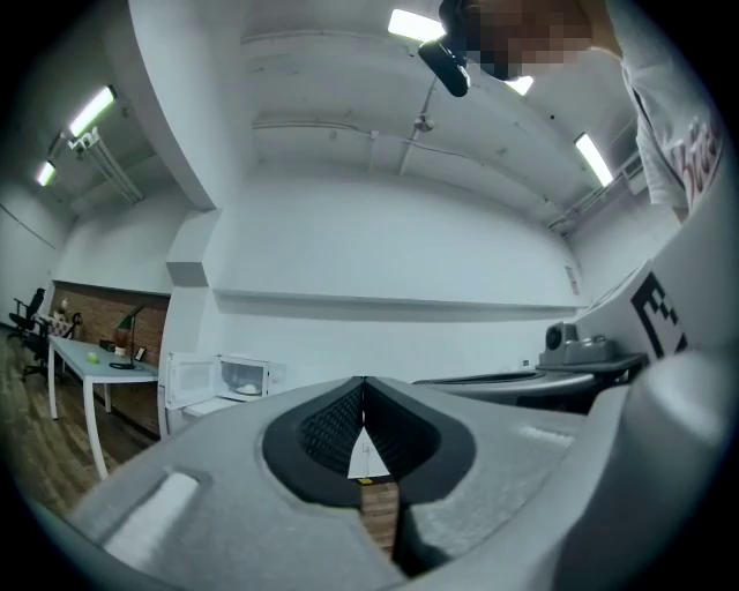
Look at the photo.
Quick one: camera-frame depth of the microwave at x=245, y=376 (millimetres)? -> ~852 mm.
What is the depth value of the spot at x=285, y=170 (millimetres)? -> ~1624 mm.
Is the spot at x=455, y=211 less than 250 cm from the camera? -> Yes.
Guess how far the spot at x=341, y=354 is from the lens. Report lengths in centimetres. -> ~124.8 cm.
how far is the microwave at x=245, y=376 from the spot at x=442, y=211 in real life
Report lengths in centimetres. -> ~228.0 cm.
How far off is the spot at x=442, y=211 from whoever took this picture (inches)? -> ~68.8 in.
